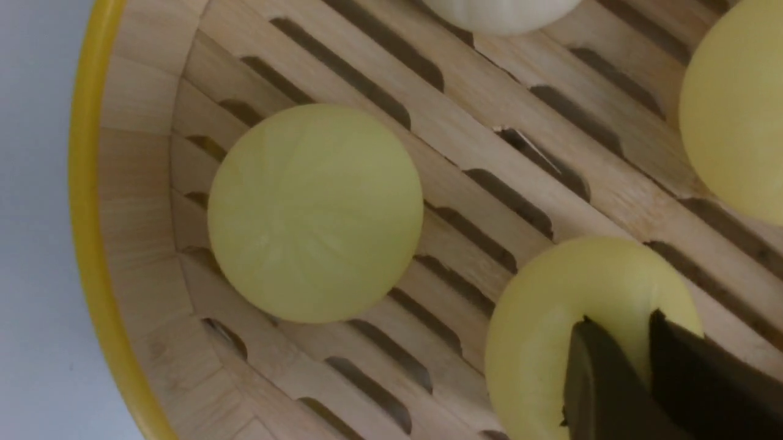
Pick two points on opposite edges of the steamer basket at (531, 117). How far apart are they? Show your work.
Real size ≈ 16.6 cm
Opposite edges: (73, 219), (749, 219)
Size in the image = 749 - 73 = 676 px
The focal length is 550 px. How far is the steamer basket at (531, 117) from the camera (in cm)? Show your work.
Distance = focal length * real size / size in the image = 550 * 16.6 / 676 = 13.5 cm
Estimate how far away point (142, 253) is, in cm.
15.0
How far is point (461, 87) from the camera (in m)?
0.15
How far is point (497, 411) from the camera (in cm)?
12.9
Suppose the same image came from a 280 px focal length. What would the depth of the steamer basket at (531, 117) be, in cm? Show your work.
Distance = focal length * real size / size in the image = 280 * 16.6 / 676 = 6.9 cm
